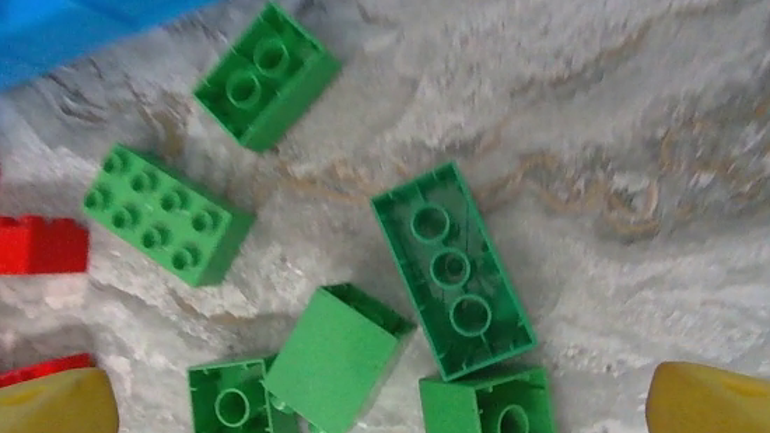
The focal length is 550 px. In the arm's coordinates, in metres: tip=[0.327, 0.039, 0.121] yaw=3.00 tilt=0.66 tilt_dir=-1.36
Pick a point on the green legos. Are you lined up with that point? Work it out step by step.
Green legos: at (452, 271)
Where the gripper would land if it went straight down: (456, 336)
Gap right in the image ~ -0.001 m
Gap up in the image ~ 0.022 m
Image right, in the arm's axes = (cos(yaw), sin(yaw)) = (cos(3.00), sin(3.00)) = (-0.990, 0.141)
Image up, in the arm's axes = (-sin(yaw), cos(yaw)) = (-0.141, -0.990)
Move = gap right * image right + gap up * image up = -0.001 * (-0.990, 0.141) + 0.022 * (-0.141, -0.990) = (-0.002, -0.022) m
Target = tip + move = (0.327, 0.039) + (-0.002, -0.022) = (0.325, 0.017) m
Distance to move = sqrt((-0.002)**2 + (-0.022)**2) = 0.022 m
Lined up (within 0.02 m)? 0.022 >= 0.02, so no
